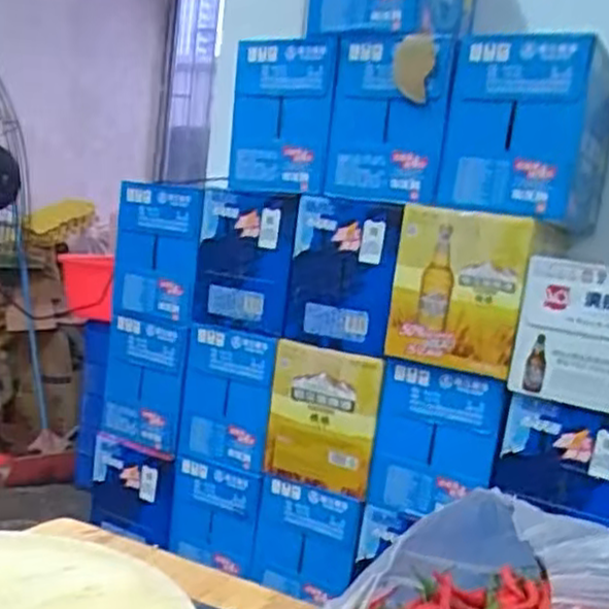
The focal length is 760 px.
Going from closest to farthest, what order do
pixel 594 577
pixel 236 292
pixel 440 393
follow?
pixel 594 577 → pixel 440 393 → pixel 236 292

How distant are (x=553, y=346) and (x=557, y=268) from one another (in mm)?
125

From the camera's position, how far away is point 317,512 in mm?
1500

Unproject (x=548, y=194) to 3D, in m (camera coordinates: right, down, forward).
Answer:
(0.397, -0.178, 1.266)

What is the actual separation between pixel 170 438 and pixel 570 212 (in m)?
0.95

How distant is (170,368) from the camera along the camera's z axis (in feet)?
5.50

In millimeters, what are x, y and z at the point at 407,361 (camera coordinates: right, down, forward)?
(187, 103, 1388)

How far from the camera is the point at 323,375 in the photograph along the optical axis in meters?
1.47

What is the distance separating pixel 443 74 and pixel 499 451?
0.66 m

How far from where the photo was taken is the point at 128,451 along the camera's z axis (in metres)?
1.73

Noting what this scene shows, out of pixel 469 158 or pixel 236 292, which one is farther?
pixel 236 292

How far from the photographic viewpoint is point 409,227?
1359mm

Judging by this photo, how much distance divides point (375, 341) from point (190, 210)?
0.48 m

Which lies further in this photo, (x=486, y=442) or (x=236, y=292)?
(x=236, y=292)

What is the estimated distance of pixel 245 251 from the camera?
1.55 meters

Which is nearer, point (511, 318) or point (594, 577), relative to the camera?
point (594, 577)

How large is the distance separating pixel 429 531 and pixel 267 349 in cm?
98.4

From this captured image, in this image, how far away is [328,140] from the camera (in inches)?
58.78

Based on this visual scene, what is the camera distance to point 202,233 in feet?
5.25

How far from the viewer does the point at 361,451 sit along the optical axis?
4.761ft

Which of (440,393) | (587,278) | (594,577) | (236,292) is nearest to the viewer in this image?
(594,577)

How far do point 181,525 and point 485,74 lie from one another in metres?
1.10

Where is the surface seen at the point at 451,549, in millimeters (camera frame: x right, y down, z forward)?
(116, 193, 594)
